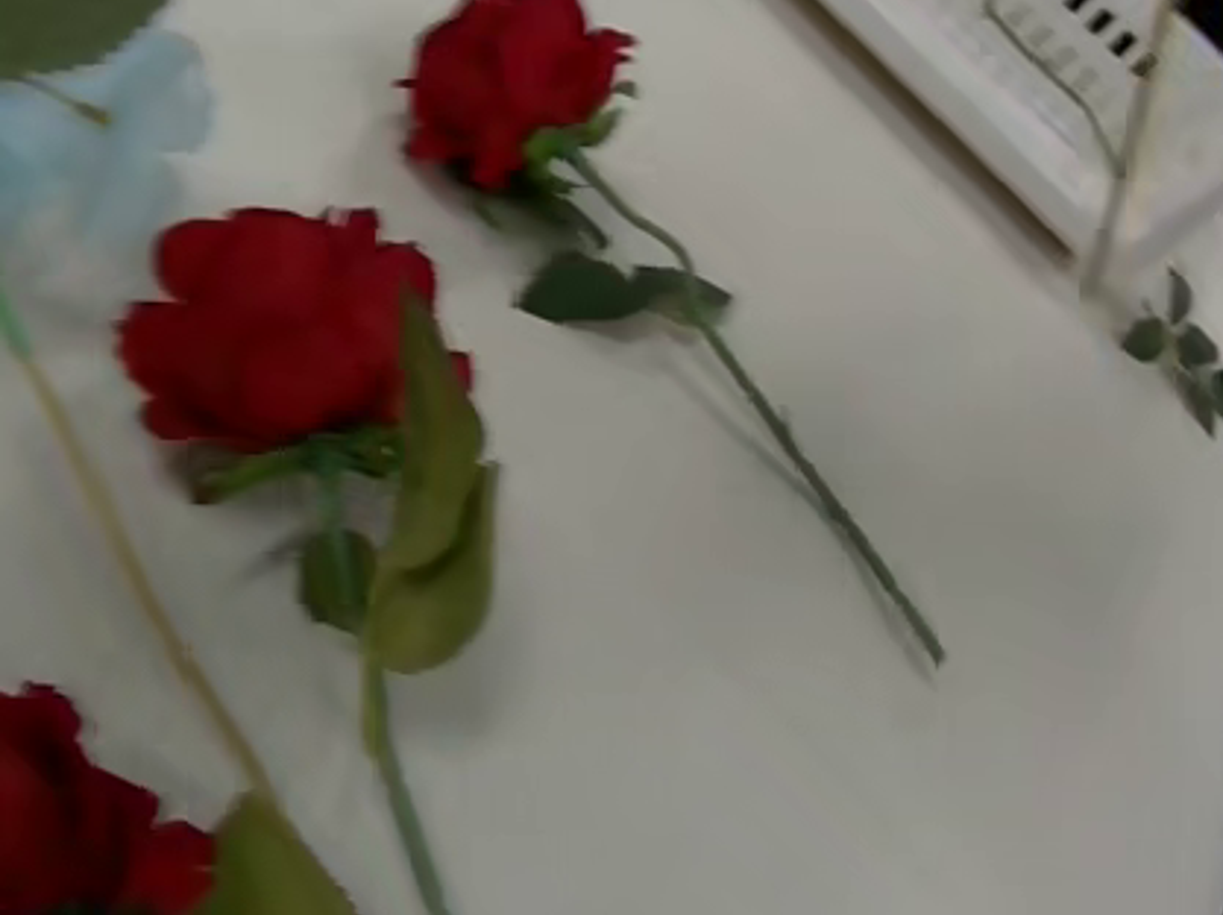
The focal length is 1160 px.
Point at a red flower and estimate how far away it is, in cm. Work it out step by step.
Pixel: (482, 86)
Endpoints: (428, 160), (580, 1)
Size in pixels = sqrt((580 - 428)^2 + (160 - 1)^2) = 220 px
Actual size: about 8.2 cm
Distance from the camera = focal length * actual size / size in pixels = 1160 * 8.2 / 220 = 43.2 cm
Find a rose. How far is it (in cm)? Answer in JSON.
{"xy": [109, 828], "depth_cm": 22.4}
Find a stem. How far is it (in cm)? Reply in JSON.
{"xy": [696, 300], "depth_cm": 48.4}
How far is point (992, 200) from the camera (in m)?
0.748
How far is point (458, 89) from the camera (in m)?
0.406
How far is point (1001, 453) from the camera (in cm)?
56.2
